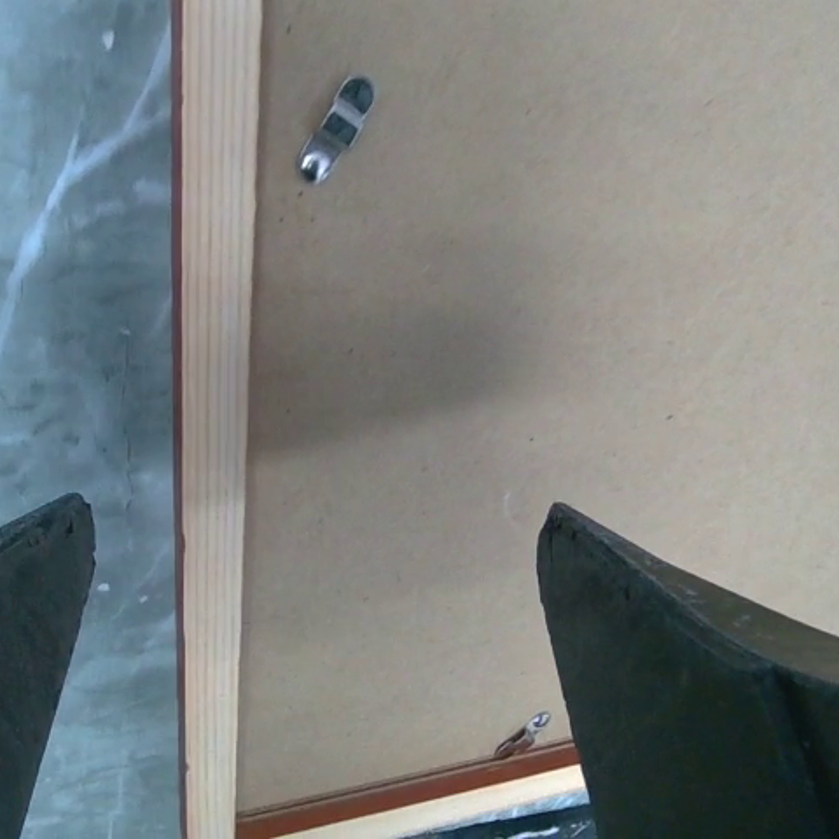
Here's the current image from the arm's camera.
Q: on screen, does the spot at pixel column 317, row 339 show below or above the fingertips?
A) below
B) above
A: B
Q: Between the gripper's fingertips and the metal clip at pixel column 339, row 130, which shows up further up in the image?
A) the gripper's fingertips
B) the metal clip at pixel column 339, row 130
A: B
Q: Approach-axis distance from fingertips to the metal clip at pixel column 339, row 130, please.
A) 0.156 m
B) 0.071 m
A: B
